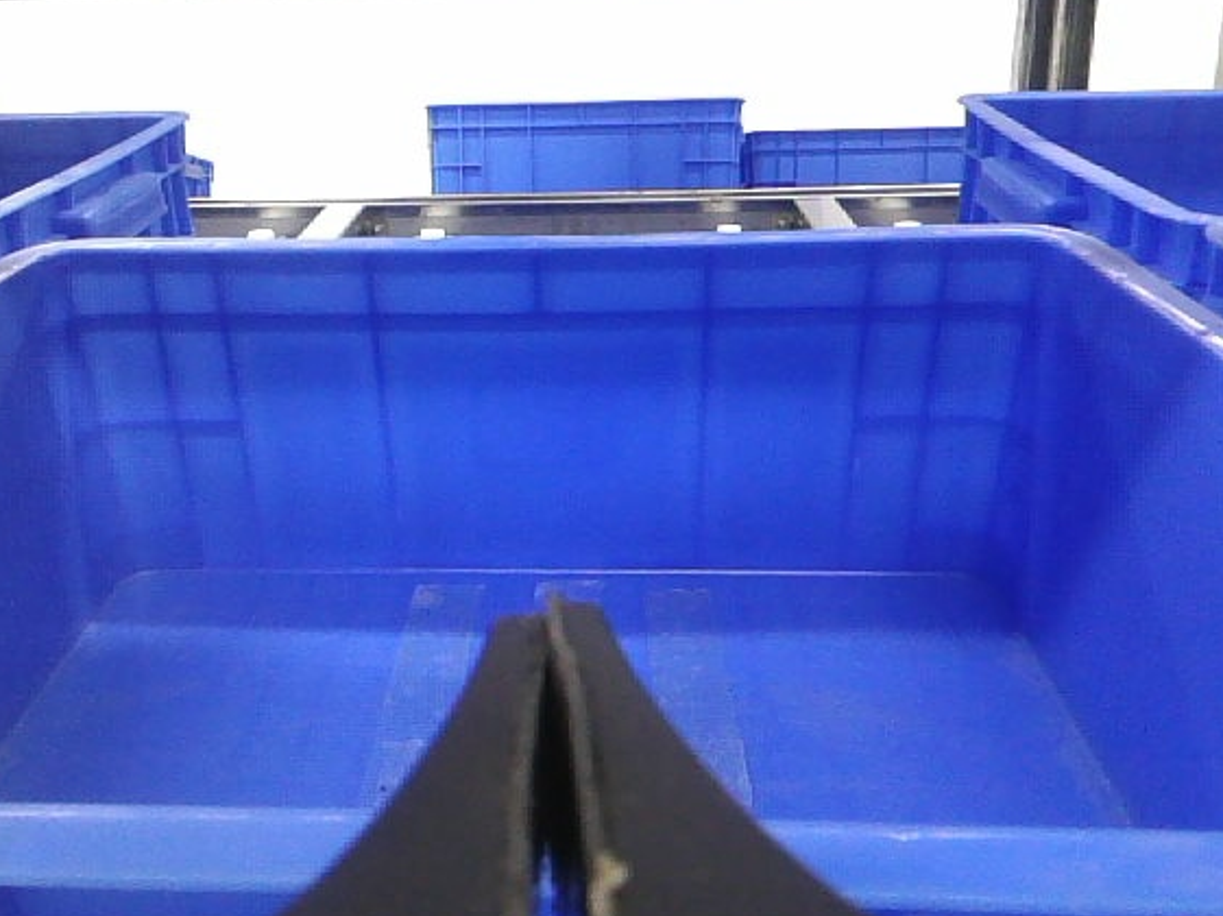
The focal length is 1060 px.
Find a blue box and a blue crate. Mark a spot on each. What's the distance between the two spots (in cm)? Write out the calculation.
Blue box: pixel (197, 509), depth ≈ 48.0 cm
Blue crate: pixel (648, 145), depth ≈ 134.0 cm
Difference across the image ≈ 46.8 cm
Depth difference = 134.0 - 48.0 = 86.0 cm
Straight-line distance = √(difference across the image² + depth difference²) = √(46.8² + 86.0²) = 97.9 cm
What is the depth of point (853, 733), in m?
0.388
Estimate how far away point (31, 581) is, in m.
0.419
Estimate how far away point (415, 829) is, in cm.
7.5
